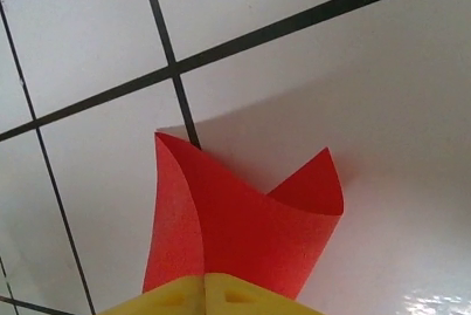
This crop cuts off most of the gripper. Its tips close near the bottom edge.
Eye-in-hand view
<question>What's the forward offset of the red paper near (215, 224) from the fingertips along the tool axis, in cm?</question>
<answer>2.5 cm.</answer>
